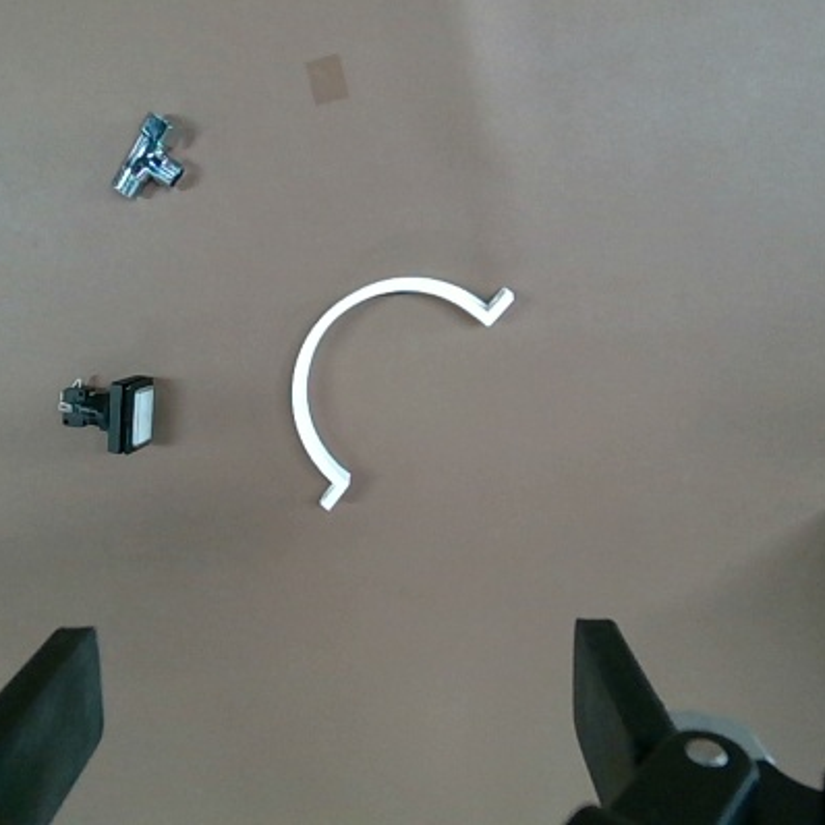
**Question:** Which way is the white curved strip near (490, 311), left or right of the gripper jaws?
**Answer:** right

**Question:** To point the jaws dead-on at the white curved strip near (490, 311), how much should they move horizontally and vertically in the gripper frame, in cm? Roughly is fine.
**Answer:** 8 to the right, 4 up

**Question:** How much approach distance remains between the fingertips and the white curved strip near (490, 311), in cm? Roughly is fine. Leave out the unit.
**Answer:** 39

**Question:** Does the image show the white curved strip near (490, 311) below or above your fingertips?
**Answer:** above

